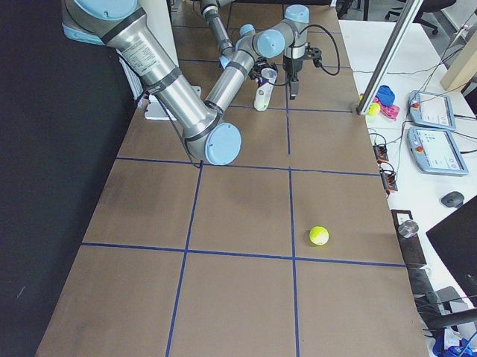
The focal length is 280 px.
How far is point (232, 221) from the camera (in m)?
1.093
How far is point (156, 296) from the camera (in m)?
0.934
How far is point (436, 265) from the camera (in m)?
1.071
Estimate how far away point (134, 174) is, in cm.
122.2
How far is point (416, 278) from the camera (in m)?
1.037
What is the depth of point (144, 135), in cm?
135.2
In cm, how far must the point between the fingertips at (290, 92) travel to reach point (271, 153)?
29.9
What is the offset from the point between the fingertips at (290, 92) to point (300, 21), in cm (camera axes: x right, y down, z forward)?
-1.9, -13.8, -26.8
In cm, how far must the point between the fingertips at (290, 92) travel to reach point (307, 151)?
31.4
